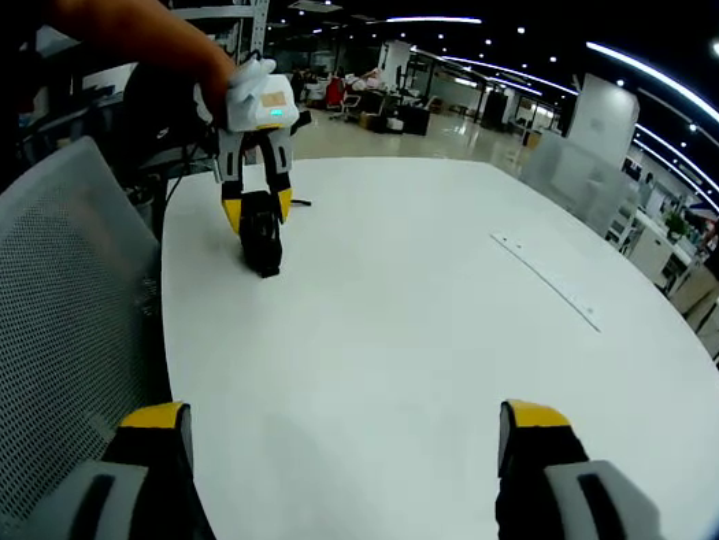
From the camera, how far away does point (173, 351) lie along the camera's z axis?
240 millimetres

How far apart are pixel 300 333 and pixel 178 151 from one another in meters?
1.01

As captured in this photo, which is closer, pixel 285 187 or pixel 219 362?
pixel 219 362

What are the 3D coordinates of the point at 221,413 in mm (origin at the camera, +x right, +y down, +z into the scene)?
(-118, 124, 208)

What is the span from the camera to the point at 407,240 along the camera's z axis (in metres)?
0.48

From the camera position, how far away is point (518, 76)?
4.63 meters

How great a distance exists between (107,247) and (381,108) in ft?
15.94

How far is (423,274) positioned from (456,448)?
0.25m

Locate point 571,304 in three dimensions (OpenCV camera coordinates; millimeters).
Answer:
(386, 63, 420)

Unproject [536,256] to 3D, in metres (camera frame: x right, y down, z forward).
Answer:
(0.369, -0.027, 0.524)

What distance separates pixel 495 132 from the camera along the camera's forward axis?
5363mm

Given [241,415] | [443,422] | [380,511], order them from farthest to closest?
[443,422] > [241,415] > [380,511]

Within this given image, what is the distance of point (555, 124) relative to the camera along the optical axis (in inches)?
185.10

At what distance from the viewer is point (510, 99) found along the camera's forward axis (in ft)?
16.37

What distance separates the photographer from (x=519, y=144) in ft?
17.30

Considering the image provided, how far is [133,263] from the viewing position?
28.6cm

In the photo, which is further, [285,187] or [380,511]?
[285,187]

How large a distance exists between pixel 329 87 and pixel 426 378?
5.40 metres

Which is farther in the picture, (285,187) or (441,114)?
(441,114)

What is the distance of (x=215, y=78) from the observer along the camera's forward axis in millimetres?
260

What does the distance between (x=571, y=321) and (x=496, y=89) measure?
22.050 feet

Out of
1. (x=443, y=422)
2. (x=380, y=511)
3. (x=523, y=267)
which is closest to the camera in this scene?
(x=380, y=511)

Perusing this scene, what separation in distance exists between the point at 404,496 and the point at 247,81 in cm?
39.1
